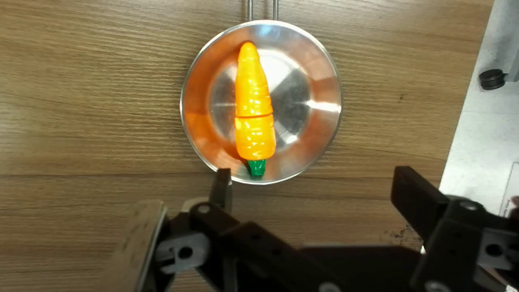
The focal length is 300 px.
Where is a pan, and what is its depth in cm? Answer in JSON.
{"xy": [324, 134], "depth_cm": 27.8}
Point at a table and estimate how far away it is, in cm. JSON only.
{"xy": [89, 122], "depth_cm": 26.1}
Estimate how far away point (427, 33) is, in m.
0.28
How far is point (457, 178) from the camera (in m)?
1.17
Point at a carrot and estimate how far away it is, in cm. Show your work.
Pixel: (255, 101)
Edge pixels: (245, 42), (259, 176)
Size in pixels = √((259 - 245)² + (176 - 42)²) = 135 px
Actual size ≈ 11.7 cm
Distance from the camera = focal length × actual size / size in pixels = 300 × 11.7 / 135 = 26.0 cm
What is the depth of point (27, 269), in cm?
29.3
